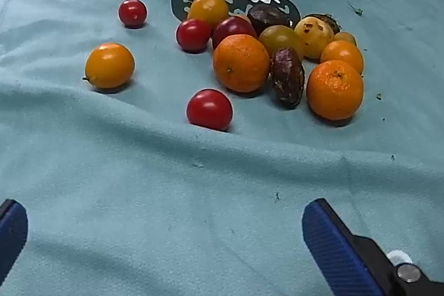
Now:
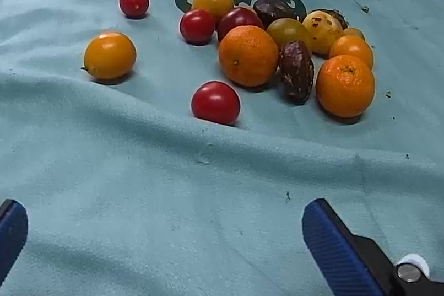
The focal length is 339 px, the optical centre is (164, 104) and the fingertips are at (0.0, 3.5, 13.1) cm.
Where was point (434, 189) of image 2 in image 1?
[422, 189]
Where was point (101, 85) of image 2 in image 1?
[101, 94]
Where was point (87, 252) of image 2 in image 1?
[89, 251]
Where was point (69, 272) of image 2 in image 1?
[73, 269]
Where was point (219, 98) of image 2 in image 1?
[213, 105]
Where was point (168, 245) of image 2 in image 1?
[165, 243]
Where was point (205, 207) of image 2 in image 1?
[199, 208]
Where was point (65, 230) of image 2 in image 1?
[67, 231]
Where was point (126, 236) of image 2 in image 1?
[125, 236]
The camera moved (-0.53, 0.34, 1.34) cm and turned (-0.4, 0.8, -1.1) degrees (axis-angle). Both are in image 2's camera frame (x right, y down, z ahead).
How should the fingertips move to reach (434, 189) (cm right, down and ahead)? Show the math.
Match in image 1: (422, 189)
Lens distortion: too large to triangulate
Depth ≈ 15.4 cm
Right of the camera ≈ 16.6 cm
Down from the camera ≈ 5.3 cm
From the fingertips = (right, down, depth) - fingertips = (16.6, 5.3, 15.4) - (0.0, 3.5, 13.1) = (16.6, 1.8, 2.3) cm
Between the fingers? no
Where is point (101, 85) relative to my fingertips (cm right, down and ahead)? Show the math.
Match in image 1: (101, 94)
Lens distortion: small
Without the rotation = (101, 94) rotated by (0.4, -0.8, 1.1) degrees = (96, 90)
Disparity in x = 96 - 101 = -5 px, too small to triangulate
Depth ≈ 22.8 cm
Right of the camera = (x - centre x) · depth / focal length = (101 - 164) · 22.8 / 339 = -4.2 cm
Down from the camera = (y - centre y) · depth / focal length = (85 - 104) · 22.8 / 339 = -1.3 cm
From the fingertips = (right, down, depth) - fingertips = (-4.2, -1.3, 22.8) - (0.0, 3.5, 13.1) = (-4.2, -4.8, 9.7) cm
Between the fingers? no
